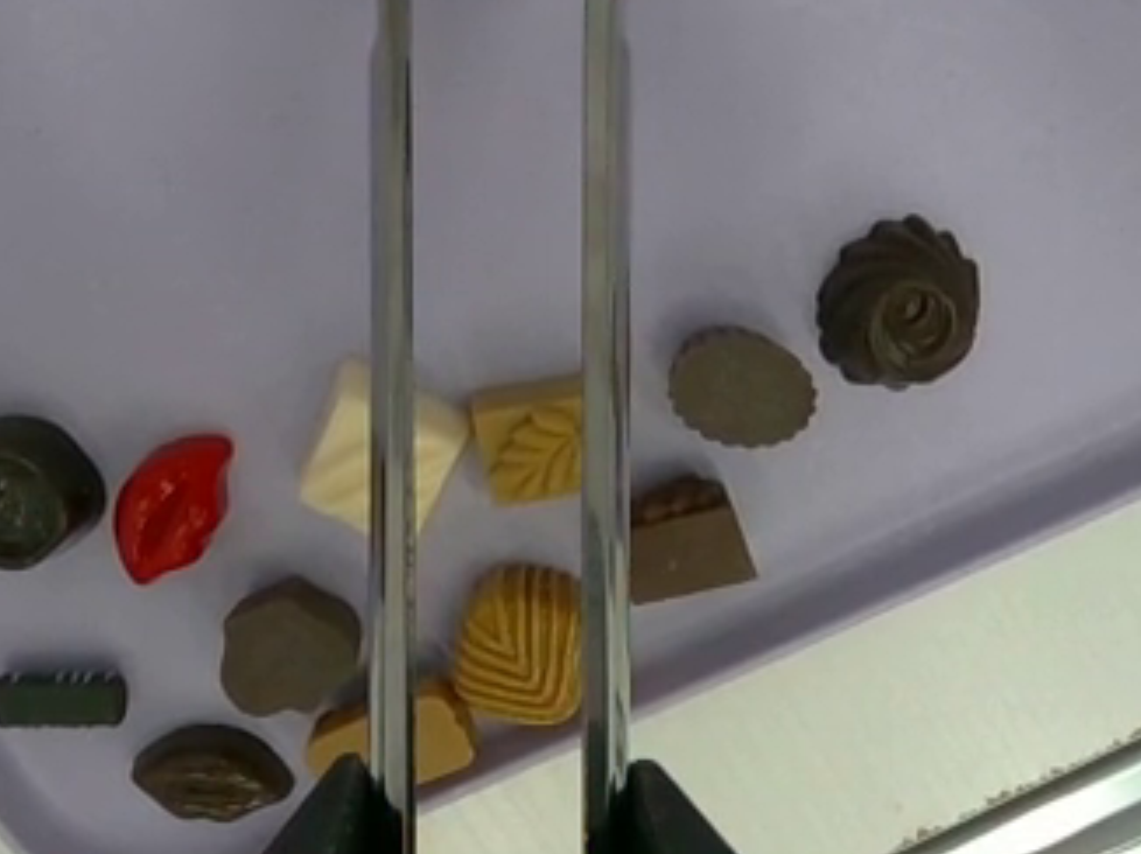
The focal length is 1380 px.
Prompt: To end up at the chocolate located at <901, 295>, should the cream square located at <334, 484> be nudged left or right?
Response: right

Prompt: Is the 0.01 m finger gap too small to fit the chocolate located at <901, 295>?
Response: yep

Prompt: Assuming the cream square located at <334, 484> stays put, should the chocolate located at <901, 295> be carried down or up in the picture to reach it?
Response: down

